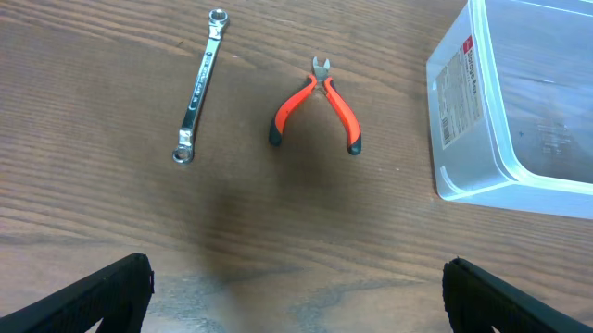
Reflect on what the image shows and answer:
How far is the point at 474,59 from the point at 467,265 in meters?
0.182

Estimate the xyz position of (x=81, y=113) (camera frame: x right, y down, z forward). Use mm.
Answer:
(-186, -46, 256)

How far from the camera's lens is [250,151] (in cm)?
26.8

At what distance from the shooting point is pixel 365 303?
0.238 m

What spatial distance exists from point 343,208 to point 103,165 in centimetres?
20.3

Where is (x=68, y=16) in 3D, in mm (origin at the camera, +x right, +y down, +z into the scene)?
(-222, -146, 287)

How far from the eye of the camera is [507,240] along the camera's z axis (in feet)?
0.908

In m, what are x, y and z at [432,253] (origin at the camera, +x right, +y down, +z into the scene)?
(0.117, 0.076, 0.261)

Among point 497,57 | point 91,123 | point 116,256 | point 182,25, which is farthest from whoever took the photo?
point 497,57

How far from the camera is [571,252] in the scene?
282 mm

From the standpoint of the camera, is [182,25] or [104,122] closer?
[104,122]

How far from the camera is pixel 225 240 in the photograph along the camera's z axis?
0.238 metres

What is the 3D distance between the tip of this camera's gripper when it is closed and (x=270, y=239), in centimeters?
15.2

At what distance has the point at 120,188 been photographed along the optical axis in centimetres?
23.9

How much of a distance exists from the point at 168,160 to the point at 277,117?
0.101 metres

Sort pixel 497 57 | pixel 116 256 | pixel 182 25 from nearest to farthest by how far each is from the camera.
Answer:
pixel 116 256, pixel 182 25, pixel 497 57

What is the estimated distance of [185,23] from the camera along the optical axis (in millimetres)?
305

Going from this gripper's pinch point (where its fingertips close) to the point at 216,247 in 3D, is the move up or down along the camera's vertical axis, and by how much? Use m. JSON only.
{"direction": "down", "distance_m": 0.029}

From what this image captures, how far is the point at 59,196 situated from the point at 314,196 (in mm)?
201

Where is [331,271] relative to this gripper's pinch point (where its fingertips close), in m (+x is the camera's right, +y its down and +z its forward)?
(0.028, 0.051, 0.147)

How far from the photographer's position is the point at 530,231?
283 mm

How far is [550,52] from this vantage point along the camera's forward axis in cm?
31.9

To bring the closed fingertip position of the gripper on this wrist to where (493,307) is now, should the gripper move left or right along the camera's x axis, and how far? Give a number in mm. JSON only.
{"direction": "right", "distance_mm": 47}

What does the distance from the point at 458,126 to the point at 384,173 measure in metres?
0.075

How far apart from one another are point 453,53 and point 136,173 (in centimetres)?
27.9
